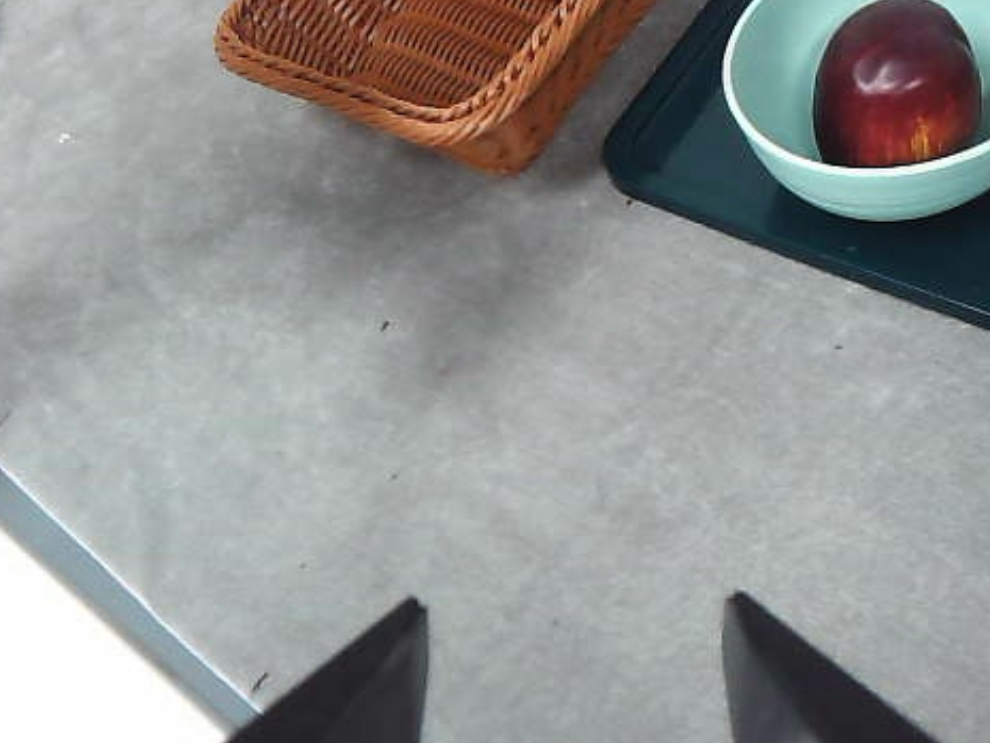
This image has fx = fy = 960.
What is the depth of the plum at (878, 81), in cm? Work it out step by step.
Physical span ≈ 5.4 cm
Edge pixels: (816, 81), (978, 81)
Span in pixels = 978 - 816 = 162 px
Distance = focal length × physical span / span in pixels = 960 × 5.4 / 162 = 32.0 cm
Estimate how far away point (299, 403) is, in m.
0.424
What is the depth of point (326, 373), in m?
0.427
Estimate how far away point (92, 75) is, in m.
0.608
